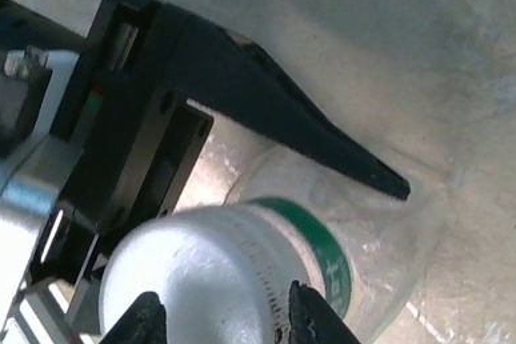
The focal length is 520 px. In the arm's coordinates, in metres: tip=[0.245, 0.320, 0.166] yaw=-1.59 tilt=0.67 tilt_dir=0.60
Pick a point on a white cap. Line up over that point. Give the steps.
White cap: pixel (192, 336)
Going straight down, the gripper lands at: (375, 224)
Gap right in the picture ≈ -0.005 m
Gap up in the picture ≈ -0.003 m
Picture right, in the arm's axes = (cos(yaw), sin(yaw)) = (cos(-1.59), sin(-1.59)) = (-0.019, -1.000)
Picture up, in the arm's axes = (-sin(yaw), cos(yaw)) = (1.000, -0.019)
Move = gap right · picture right + gap up · picture up = -0.005 · (-0.019, -1.000) + (-0.003) · (1.000, -0.019) = (-0.003, 0.005) m
New position = tip + move = (0.245, 0.320) + (-0.003, 0.005) = (0.242, 0.325) m
Length of the move = √((-0.003)² + 0.005²) = 0.006 m
Lined up before moving (within 0.02 m)? 0.006 < 0.02, so yes
